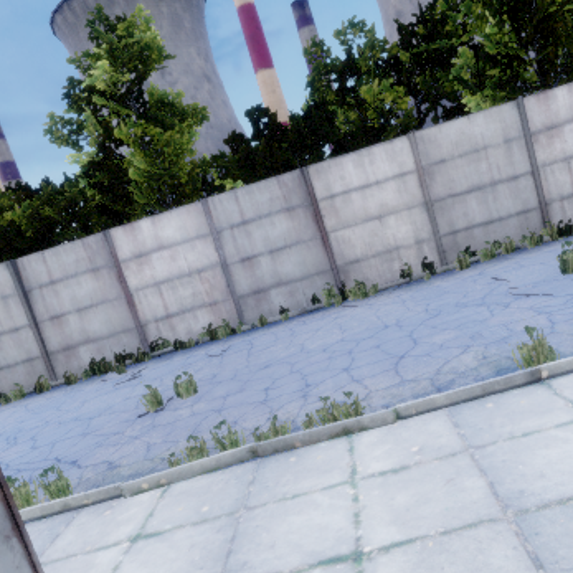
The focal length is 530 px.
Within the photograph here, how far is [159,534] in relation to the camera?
458 cm

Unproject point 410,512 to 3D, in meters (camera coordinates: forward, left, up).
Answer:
(3.66, -0.89, -1.61)

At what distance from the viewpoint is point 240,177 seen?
18487 millimetres

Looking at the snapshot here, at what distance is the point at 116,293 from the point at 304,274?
17.7ft

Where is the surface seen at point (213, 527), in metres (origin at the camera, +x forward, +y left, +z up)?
(4.38, 0.60, -2.01)

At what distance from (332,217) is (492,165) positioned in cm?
443

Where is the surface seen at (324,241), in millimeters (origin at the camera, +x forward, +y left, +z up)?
(14461, -1071, 1205)

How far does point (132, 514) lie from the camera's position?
516 cm

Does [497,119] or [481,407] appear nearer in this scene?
[481,407]

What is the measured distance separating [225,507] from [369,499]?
4.54 ft

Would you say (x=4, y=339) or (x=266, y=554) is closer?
(x=266, y=554)

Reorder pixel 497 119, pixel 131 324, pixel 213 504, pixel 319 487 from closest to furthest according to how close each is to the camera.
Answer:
pixel 319 487 < pixel 213 504 < pixel 497 119 < pixel 131 324

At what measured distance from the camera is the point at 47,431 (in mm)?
9954

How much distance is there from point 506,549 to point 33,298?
1526 centimetres

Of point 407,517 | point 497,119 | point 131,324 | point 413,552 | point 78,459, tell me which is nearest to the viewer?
point 413,552

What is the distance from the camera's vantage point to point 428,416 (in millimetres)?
5161

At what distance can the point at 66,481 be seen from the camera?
624cm

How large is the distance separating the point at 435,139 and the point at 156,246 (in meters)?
8.11

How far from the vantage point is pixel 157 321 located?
15.3 metres

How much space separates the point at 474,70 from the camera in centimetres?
1818

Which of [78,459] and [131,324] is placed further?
[131,324]

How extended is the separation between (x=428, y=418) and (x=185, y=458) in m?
2.69

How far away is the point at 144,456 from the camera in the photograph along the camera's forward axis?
6770 millimetres
